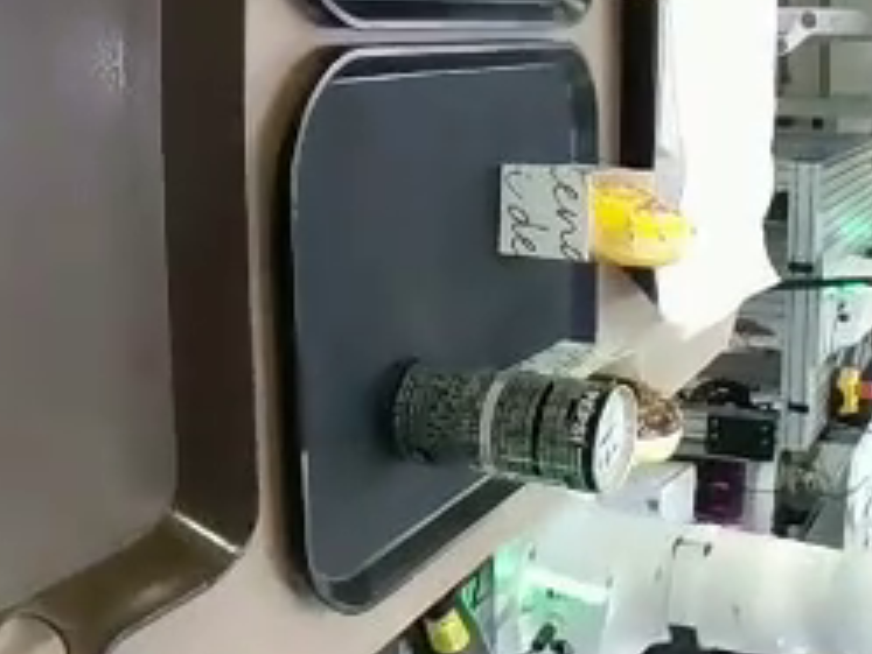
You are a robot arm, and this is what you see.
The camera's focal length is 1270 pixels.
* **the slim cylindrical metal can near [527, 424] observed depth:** 57 cm
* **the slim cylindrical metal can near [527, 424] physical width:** 5 cm
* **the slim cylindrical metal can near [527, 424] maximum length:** 12 cm
